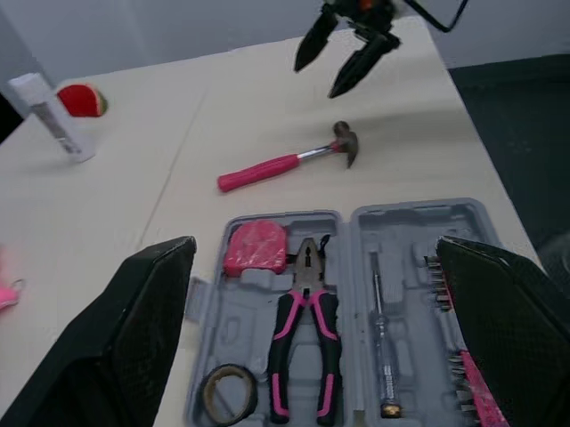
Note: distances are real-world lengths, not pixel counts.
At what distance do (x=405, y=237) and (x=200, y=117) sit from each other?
1.266ft

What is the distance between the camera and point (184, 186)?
0.449 m

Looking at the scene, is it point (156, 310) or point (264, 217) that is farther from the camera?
point (264, 217)

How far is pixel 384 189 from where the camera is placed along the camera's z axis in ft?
1.236

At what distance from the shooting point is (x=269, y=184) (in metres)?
0.419

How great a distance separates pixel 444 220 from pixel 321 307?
14.4cm

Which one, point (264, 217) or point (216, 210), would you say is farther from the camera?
point (216, 210)

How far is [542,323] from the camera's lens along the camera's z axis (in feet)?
0.198

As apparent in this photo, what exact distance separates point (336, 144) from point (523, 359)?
375 mm

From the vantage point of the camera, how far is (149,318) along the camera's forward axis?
0.067 metres

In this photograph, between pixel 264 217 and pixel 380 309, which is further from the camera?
pixel 264 217

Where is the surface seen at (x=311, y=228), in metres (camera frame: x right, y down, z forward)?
(0.023, 0.015, 0.345)

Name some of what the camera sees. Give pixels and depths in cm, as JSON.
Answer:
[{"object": "open tool case", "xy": [411, 268], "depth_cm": 29.4}]

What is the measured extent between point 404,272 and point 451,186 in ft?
0.411

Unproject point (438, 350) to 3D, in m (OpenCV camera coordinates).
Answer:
(0.108, 0.099, 0.251)

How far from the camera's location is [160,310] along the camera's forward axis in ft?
0.237

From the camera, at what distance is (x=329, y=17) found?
368mm

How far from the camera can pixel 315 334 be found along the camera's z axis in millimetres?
276
